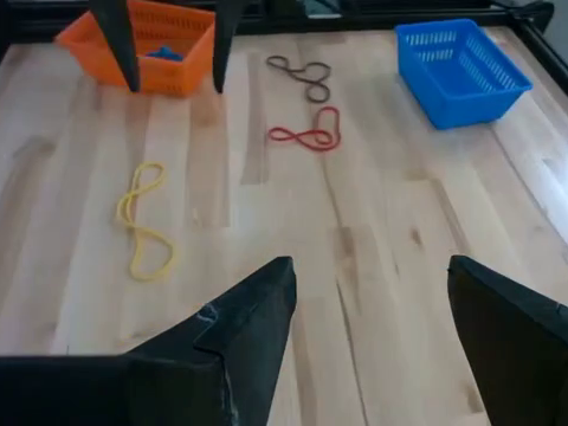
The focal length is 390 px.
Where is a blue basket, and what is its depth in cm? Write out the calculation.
Position in the image: (466, 83)
Opposite edges: (409, 25), (496, 119)
Span in the image = sqrt((496 - 409)**2 + (119 - 25)**2) = 128 px
Physical span ~ 16.5 cm
Depth = focal length * physical span / span in the image = 390 * 16.5 / 128 = 50.3 cm
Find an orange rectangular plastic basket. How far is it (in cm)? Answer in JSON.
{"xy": [176, 27], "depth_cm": 49.5}
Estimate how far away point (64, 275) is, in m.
0.320
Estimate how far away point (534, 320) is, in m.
0.070
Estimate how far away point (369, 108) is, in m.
0.475
